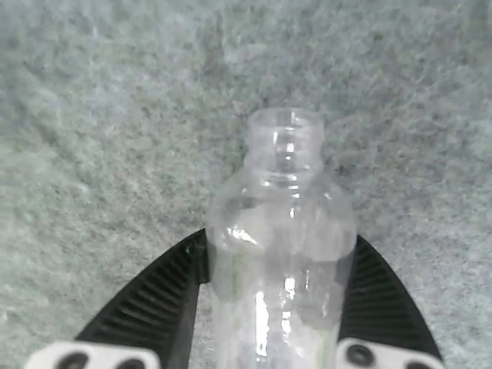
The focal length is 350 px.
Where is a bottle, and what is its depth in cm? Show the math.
Position in the image: (282, 232)
Edge pixels: (207, 238), (356, 238)
Span in the image = 356 - 207 = 149 px
True span ~ 4.9 cm
Depth = focal length * true span / span in the image = 350 * 4.9 / 149 = 11.5 cm
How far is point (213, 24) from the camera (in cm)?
9.4
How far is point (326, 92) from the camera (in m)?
0.100
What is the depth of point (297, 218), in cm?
11.2
